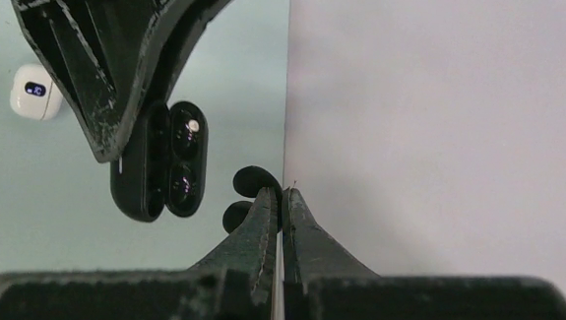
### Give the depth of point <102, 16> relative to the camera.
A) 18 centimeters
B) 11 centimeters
A

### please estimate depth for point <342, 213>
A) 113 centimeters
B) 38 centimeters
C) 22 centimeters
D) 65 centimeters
D

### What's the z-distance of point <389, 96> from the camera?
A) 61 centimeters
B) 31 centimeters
A

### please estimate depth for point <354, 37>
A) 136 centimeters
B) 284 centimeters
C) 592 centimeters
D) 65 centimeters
D

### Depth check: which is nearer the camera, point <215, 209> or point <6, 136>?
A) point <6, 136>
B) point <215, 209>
A

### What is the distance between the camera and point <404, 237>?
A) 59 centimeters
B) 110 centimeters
A

